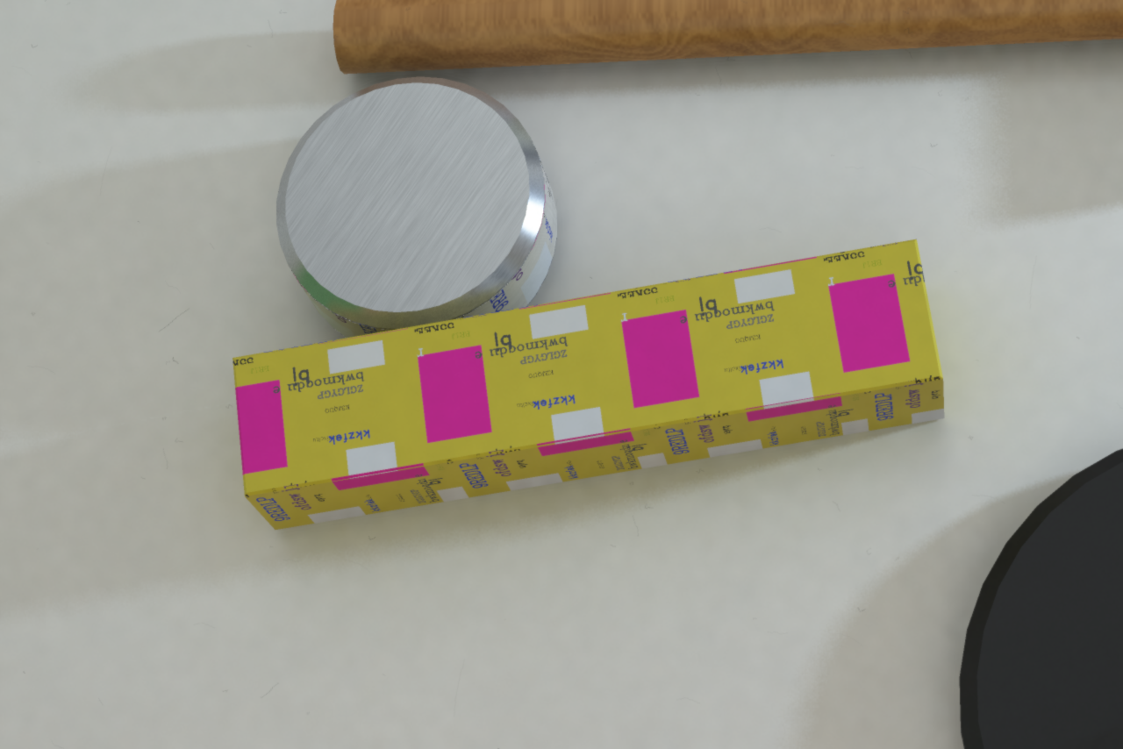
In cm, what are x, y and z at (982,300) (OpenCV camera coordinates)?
(13.0, -2.3, 79.9)

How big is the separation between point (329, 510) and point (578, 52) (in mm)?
167

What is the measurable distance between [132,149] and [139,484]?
0.384ft

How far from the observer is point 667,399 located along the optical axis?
0.763 m

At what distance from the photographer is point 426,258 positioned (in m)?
0.792

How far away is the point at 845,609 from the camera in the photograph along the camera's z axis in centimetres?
77.3

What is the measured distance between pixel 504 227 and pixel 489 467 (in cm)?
7.5

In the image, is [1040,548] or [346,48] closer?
[1040,548]

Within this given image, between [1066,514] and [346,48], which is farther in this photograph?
[346,48]

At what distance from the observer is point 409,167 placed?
803mm

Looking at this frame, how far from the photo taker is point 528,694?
77.9 centimetres

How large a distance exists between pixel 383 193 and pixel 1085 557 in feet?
0.785

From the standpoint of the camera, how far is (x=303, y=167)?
809 mm

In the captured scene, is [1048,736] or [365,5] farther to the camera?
[365,5]

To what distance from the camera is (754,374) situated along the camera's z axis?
761mm

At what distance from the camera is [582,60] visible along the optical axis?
834 mm

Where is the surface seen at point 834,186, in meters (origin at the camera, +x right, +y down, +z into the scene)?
(0.086, -0.059, 0.818)

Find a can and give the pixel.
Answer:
[416,208]
